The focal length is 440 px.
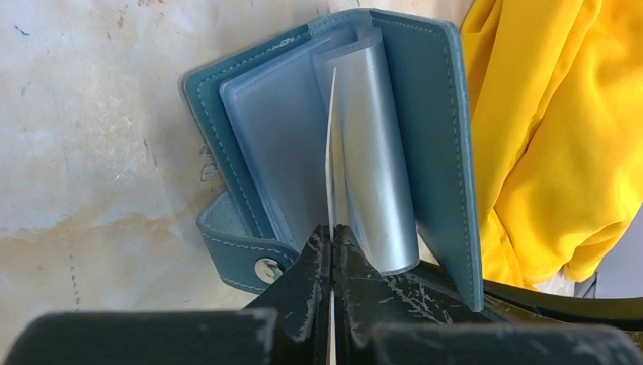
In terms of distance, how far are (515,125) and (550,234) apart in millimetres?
85

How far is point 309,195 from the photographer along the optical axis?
0.556 ft

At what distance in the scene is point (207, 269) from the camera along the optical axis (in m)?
0.16

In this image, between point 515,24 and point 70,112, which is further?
point 515,24

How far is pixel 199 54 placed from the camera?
0.14m

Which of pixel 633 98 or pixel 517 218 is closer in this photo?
pixel 633 98

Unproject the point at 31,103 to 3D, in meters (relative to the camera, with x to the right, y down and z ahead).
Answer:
(-0.075, -0.020, 0.115)

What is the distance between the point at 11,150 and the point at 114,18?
45 mm

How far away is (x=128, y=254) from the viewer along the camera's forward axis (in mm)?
138

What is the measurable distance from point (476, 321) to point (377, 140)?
75mm

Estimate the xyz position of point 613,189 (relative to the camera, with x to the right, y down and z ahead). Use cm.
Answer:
(16.0, 0.4, 23.4)

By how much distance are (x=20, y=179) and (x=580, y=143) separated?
0.25 meters

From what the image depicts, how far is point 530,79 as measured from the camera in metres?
0.21

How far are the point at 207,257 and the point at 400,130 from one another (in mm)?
85

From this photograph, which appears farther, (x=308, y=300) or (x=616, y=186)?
(x=616, y=186)

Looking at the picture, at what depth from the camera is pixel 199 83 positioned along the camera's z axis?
0.14m

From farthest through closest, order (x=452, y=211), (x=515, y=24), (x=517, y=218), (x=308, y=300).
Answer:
(x=517, y=218) > (x=515, y=24) > (x=452, y=211) > (x=308, y=300)

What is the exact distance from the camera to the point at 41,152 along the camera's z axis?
4.64 inches

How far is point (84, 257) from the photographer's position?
12.9cm

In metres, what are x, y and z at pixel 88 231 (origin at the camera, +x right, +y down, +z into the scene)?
(-0.068, 0.014, 0.129)

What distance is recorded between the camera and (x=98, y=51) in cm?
12.4

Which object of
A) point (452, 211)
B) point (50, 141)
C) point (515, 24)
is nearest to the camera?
point (50, 141)

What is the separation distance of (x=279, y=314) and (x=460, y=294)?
108 mm
